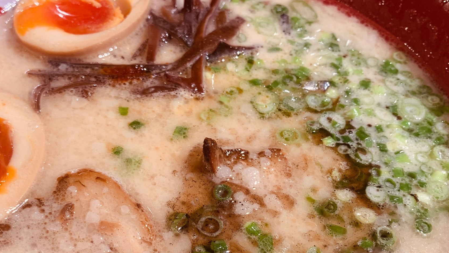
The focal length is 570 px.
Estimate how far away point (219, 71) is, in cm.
19.8
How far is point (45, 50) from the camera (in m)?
0.193
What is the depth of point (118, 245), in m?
0.157
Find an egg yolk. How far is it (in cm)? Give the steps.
Position in the image: (71, 12)
Endpoints: (14, 17), (119, 9)
Size in pixels = √((119 − 14)² + (17 − 9)²) = 105 px
True size ≈ 3.8 cm
Depth = focal length × true size / size in pixels = 570 × 3.8 / 105 = 20.6 cm
